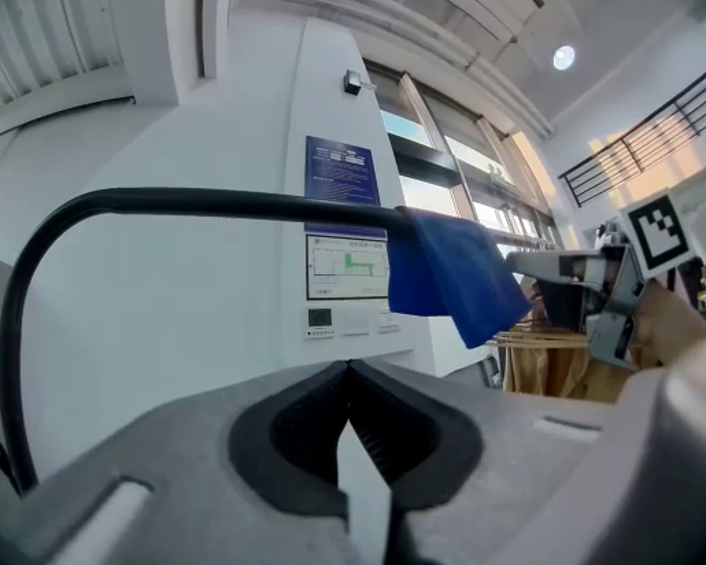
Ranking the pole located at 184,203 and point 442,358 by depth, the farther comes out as point 442,358.
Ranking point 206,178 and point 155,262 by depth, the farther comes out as point 206,178.
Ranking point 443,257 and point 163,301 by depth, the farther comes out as point 163,301.
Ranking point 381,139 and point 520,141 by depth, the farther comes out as point 520,141.
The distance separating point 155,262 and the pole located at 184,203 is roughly 543 millimetres.
